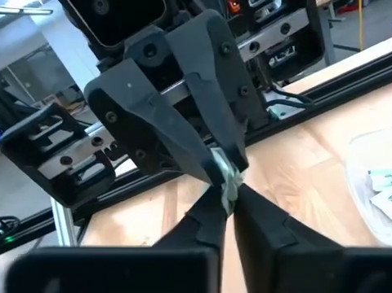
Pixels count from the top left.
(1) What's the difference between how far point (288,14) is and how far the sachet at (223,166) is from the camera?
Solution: by 62 mm
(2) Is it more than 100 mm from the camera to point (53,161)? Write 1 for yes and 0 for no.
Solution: 1
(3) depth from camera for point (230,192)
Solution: It's 90 mm away.
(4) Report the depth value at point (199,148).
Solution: Looks like 88 mm.
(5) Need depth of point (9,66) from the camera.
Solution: I'd estimate 4424 mm.
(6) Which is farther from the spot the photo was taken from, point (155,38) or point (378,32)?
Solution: Probably point (378,32).
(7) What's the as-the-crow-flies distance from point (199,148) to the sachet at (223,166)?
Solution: Roughly 10 mm in a straight line.
